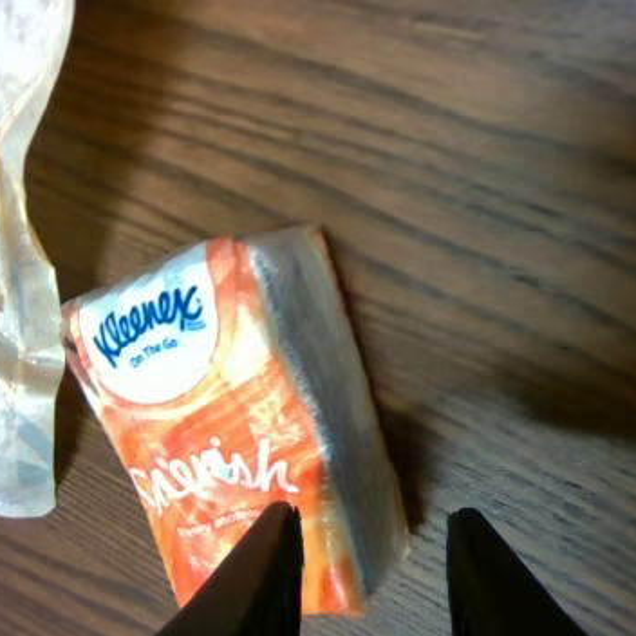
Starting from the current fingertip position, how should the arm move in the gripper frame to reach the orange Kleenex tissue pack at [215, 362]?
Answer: 3.1 centimeters to the left, 2.2 centimeters up and 1.9 centimeters forward in the gripper frame.
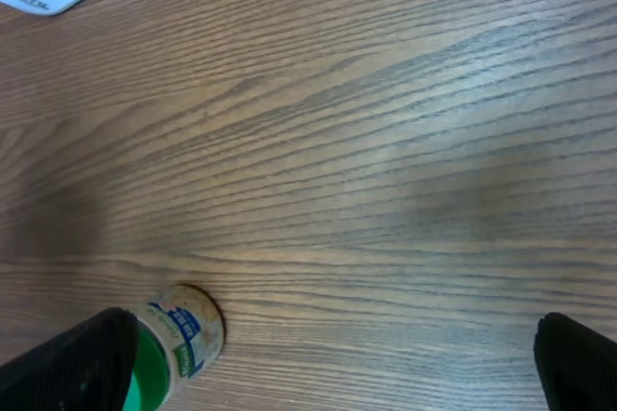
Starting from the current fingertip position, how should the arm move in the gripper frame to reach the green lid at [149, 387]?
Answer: 11.6 centimeters to the left, 13.7 centimeters down and 9.4 centimeters forward in the gripper frame.
